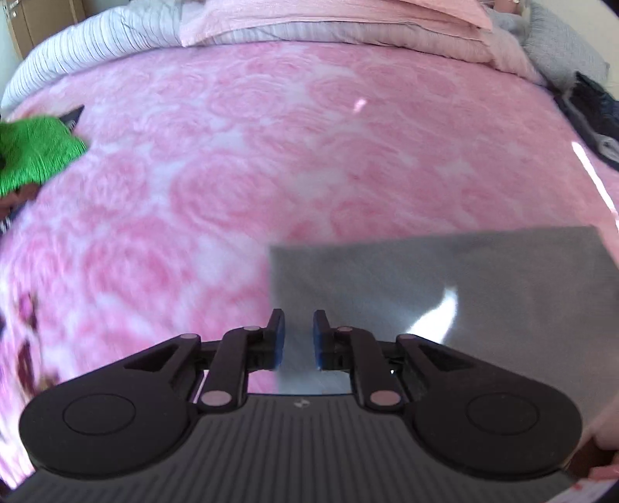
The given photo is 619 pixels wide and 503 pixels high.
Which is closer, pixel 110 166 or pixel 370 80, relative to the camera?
pixel 110 166

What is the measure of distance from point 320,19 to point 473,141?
1.347 feet

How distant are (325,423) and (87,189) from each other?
14.42 inches

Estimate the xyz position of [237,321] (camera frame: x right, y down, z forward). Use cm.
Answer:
(-4.5, 5.3, 19.9)

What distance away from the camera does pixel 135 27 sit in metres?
0.437

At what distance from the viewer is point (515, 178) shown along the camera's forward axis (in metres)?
0.317

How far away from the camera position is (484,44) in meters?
0.508

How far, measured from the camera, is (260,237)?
0.795 ft

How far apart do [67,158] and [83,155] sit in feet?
0.087

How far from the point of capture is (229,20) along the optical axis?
458 mm

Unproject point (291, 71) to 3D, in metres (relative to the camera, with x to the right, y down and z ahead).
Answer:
(-0.016, -0.304, 0.441)

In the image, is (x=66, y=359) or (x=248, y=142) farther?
(x=248, y=142)

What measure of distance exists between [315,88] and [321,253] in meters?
0.313

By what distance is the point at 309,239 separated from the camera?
0.242 meters

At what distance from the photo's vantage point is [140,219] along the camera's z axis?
0.252m

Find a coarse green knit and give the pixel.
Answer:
(35, 151)

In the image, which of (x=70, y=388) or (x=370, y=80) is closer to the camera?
(x=70, y=388)

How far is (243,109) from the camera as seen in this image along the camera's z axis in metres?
0.366
